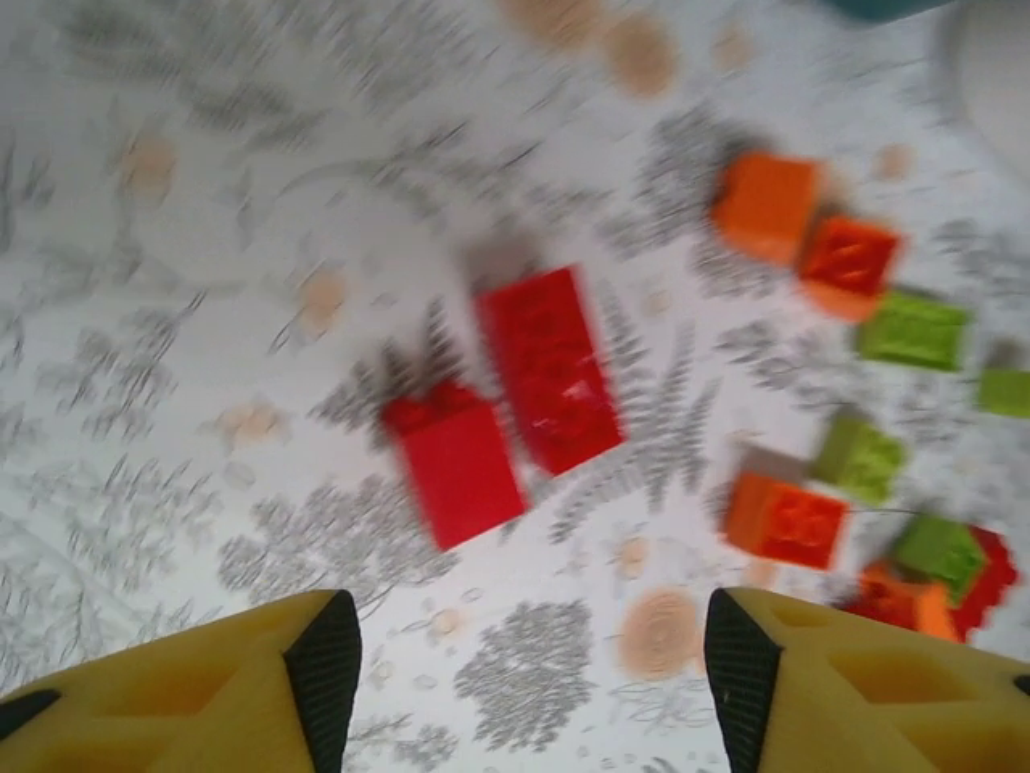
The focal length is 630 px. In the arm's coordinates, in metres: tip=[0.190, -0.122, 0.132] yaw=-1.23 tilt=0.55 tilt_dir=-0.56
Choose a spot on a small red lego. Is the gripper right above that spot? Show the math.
Small red lego: at (448, 434)
Spot straight below the gripper: (367, 453)
Error right in the image ≈ 0.017 m
Error up in the image ≈ 0.010 m
Image right, in the arm's axes = (cos(yaw), sin(yaw)) = (cos(-1.23), sin(-1.23)) = (0.334, -0.942)
Image up, in the arm's axes = (-sin(yaw), cos(yaw)) = (0.942, 0.334)
Move = error right × image right + error up × image up = 0.017 × (0.334, -0.942) + 0.010 × (0.942, 0.334) = (0.015, -0.013) m
Goal = tip + move = (0.190, -0.122) + (0.015, -0.013) = (0.205, -0.135) m
Length of the move = √(0.015² + (-0.013)²) = 0.01985 m
Lined up (within 0.02 m)? 0.01985 < 0.02, so yes
